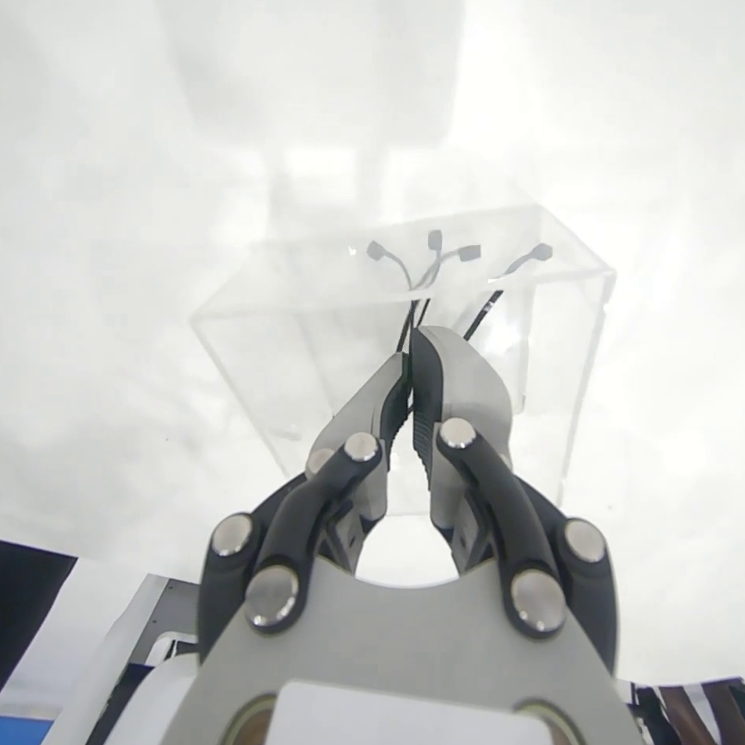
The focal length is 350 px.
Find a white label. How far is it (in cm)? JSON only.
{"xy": [331, 736], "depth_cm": 4.2}
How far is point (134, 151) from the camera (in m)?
0.096
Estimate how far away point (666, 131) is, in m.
0.090
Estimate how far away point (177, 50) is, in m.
0.083
